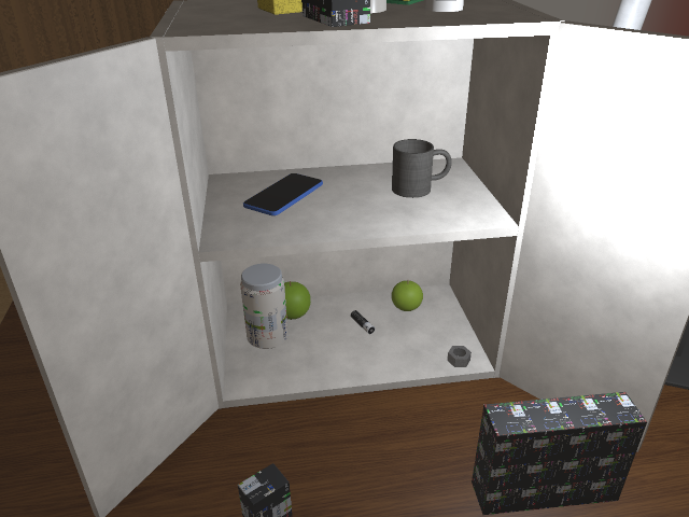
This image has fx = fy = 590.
<question>Let me check the distance from the jar at (x=264, y=306) to the phone at (x=282, y=194). Answer in a sentence.</question>
<answer>The 3D distance between the jar at (x=264, y=306) and the phone at (x=282, y=194) comes to 217 mm.</answer>
<question>Let me check the distance from the nut at (x=459, y=355) to the mug at (x=416, y=167). Answer in a sentence.</question>
<answer>The 3D distance between the nut at (x=459, y=355) and the mug at (x=416, y=167) comes to 381 mm.</answer>
<question>Let me check the distance from point (x=348, y=312) to point (x=675, y=379). Answer in a sentence.</question>
<answer>The 3D distance between point (x=348, y=312) and point (x=675, y=379) comes to 635 mm.</answer>
<question>Let me check the distance from point (x=408, y=470) to point (x=209, y=112). Answer in a sentence.</question>
<answer>The 3D distance between point (x=408, y=470) and point (x=209, y=112) comes to 703 mm.</answer>
<question>Let me check the distance from point (x=420, y=407) to point (x=283, y=271). Answer in a sentence.</question>
<answer>The 3D distance between point (x=420, y=407) and point (x=283, y=271) comes to 416 mm.</answer>
